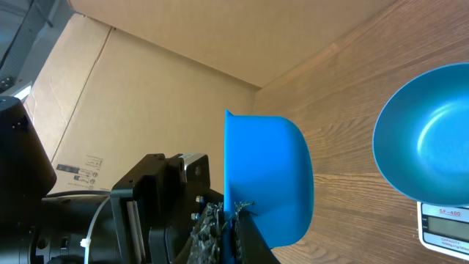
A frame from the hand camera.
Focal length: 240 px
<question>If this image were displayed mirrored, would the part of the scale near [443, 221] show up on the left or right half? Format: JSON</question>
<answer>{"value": "left"}</answer>
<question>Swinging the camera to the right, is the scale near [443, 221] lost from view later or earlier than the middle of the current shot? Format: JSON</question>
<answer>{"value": "later"}</answer>
